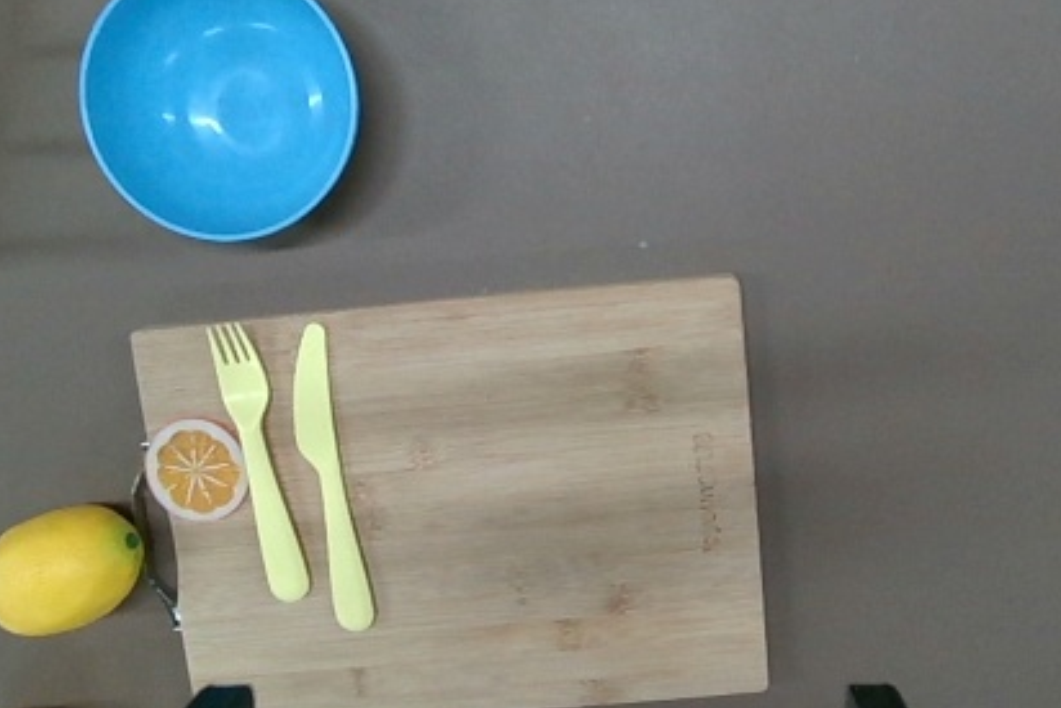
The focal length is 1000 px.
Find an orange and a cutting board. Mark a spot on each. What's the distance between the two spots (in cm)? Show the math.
Orange: pixel (191, 459), depth ~ 54.4 cm
Cutting board: pixel (547, 446), depth ~ 54.4 cm
Offset in the image plane ~ 19.5 cm
Depth offset = 54.4 - 54.4 = 0.0 cm
Total distance = sqrt(offset in the image plane**2 + depth offset**2) = sqrt(19.5**2 + 0.0**2) = 19.5 cm
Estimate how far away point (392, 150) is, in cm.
53.3
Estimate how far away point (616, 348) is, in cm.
53.5
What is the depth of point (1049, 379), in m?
0.544
